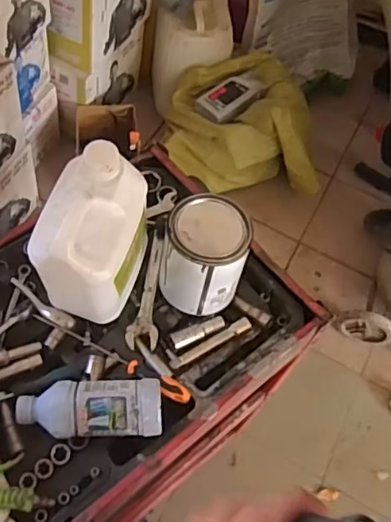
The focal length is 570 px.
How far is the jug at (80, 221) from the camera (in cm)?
69.2
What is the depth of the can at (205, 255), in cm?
75.3
